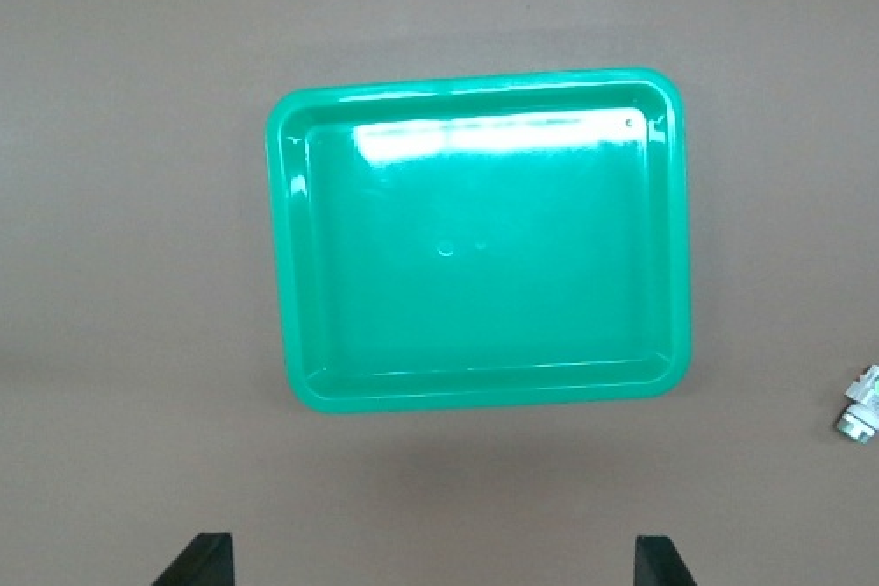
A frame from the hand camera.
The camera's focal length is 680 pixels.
Work out how far the green tray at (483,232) is from the camera's viewpoint.
=> about 0.575 m
How far is the green tray displaced sideways from the gripper fingers?
=> right 0.013 m
In the gripper frame, how far must I translate up or down so I'm aligned with the green tray?
=> up 0.077 m
